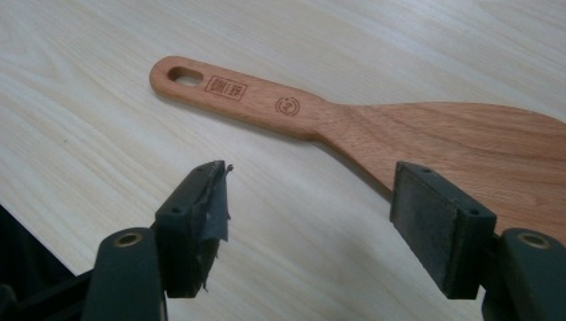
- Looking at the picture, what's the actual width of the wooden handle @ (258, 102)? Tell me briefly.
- Approximately 0.024 m.
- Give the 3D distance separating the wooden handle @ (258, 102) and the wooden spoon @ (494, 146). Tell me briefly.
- About 0.114 m, straight-line.
